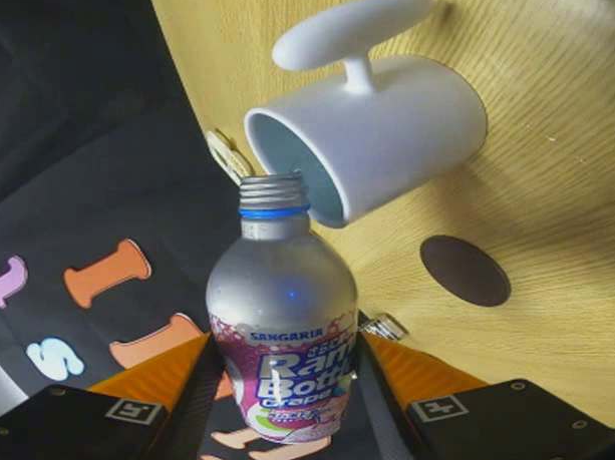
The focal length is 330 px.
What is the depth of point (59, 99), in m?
0.589
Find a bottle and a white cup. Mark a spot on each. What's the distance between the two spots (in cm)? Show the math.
Bottle: pixel (280, 285), depth ~ 10.6 cm
White cup: pixel (382, 124), depth ~ 10.5 cm
Gap across the image ~ 7.2 cm
Depth gap = 10.6 - 10.5 = 0.1 cm
Straight-line distance = sqrt(gap across the image**2 + depth gap**2) = sqrt(7.2**2 + 0.1**2) = 7.2 cm
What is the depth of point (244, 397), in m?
0.120
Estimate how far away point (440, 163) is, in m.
0.121
